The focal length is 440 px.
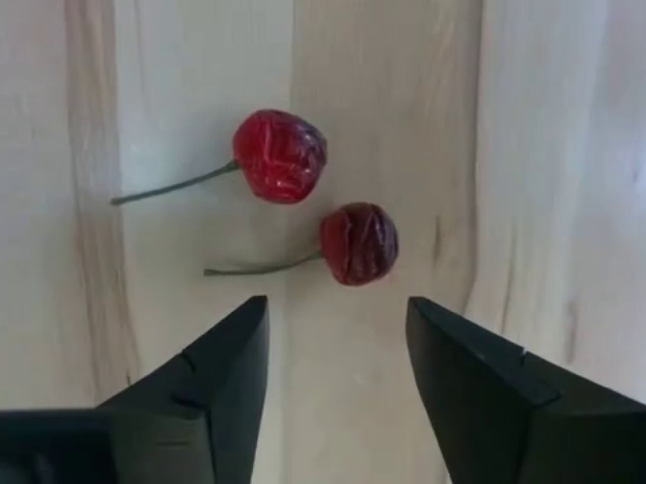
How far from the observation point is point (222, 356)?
0.072m

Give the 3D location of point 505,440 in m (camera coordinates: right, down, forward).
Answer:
(0.028, 0.030, 0.067)

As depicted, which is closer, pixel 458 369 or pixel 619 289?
pixel 458 369

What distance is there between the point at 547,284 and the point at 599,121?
0.167 ft

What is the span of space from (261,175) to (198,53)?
0.038 meters

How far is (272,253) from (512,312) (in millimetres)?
78

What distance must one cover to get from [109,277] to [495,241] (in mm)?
112

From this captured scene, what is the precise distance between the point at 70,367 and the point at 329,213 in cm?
8.5

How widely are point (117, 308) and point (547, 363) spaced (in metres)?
0.105

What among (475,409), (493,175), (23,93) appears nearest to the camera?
(475,409)

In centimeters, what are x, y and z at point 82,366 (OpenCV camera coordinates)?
(-6.8, 3.5, 12.2)

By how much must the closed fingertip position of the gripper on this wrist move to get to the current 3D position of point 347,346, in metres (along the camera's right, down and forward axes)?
(0.001, 0.014, 0.023)

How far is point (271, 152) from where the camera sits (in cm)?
10.2

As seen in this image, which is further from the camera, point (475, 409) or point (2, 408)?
point (2, 408)

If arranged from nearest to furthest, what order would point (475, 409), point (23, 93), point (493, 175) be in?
point (475, 409), point (23, 93), point (493, 175)

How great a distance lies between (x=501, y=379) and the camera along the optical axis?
6.7 cm

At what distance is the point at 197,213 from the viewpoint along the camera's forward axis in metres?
0.118

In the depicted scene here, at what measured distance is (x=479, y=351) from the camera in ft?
0.249

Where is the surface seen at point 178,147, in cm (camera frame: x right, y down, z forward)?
(-3.8, -2.5, 11.4)

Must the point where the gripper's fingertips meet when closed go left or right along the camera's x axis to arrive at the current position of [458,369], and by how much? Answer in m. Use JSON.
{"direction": "right", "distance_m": 0.018}

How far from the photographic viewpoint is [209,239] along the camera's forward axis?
120mm

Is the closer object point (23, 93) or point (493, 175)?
point (23, 93)

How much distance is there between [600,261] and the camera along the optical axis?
140mm

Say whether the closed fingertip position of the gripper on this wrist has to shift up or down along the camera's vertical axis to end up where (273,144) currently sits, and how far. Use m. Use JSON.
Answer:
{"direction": "up", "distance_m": 0.040}

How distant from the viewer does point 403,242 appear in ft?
0.422

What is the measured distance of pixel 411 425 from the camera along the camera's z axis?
0.466 ft

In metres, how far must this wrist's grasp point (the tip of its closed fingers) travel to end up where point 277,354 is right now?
0.033
